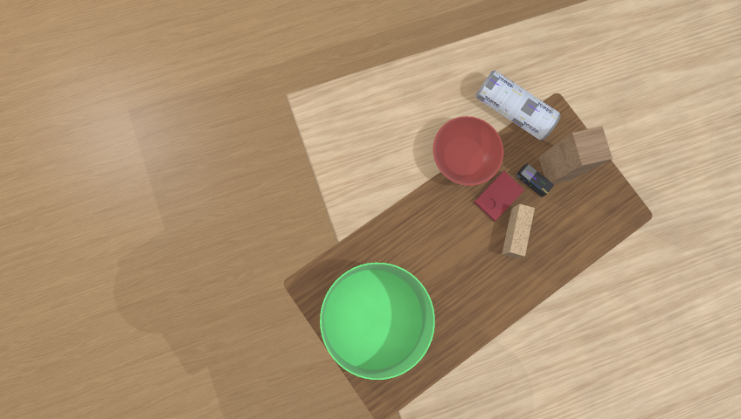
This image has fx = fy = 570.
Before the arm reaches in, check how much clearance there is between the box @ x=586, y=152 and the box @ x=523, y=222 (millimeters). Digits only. 59
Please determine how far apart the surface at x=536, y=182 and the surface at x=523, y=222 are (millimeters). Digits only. 77
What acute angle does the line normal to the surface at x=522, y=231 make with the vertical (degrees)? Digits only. 0
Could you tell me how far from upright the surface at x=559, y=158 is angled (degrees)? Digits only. 0
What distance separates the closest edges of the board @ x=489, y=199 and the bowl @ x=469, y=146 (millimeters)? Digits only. 20
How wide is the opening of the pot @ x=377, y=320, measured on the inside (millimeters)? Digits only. 159
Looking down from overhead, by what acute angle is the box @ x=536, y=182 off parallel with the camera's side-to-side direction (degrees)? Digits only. 40
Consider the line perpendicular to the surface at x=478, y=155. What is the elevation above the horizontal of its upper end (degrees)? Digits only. 89
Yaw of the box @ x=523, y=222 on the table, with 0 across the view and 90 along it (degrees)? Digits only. 76
